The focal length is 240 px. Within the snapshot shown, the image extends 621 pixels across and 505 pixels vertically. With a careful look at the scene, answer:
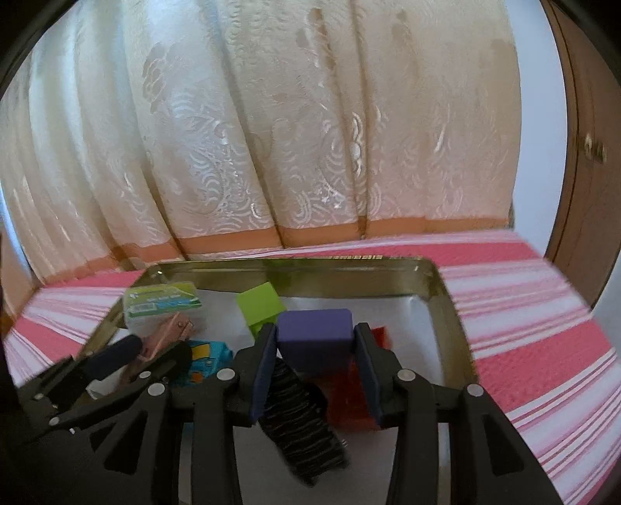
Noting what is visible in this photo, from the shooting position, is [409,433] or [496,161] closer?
[409,433]

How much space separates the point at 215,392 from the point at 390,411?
5.8cm

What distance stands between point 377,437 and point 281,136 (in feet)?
0.93

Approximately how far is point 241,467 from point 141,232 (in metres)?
0.34

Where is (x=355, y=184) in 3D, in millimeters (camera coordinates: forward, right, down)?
(264, 49, -97)

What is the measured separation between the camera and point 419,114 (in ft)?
0.65

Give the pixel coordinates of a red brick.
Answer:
[349,392]

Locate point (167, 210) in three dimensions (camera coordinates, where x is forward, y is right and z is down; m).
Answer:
(0.286, -0.208, -0.081)

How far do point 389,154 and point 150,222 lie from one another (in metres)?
0.33

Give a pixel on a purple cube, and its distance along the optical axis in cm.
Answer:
(315,330), 11.4 cm

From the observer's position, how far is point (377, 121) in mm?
203

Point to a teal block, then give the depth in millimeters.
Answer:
[202,361], 138 millimeters

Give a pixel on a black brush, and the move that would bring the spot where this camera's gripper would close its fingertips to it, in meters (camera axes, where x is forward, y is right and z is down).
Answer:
(299, 420), offset (-0.035, -0.008, 0.034)

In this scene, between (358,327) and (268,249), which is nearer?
(358,327)

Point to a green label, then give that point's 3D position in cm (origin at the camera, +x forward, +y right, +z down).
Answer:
(163, 303), at (17.9, -13.2, 3.2)

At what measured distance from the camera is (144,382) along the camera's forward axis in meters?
0.08

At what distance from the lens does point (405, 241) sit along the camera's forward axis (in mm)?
295

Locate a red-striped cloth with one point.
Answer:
(524,330)

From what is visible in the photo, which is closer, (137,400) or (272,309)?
(137,400)

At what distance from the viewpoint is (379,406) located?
0.222ft

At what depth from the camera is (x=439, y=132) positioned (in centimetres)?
21.3

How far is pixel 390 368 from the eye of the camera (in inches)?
3.26

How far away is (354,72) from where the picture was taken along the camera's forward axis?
0.587 ft
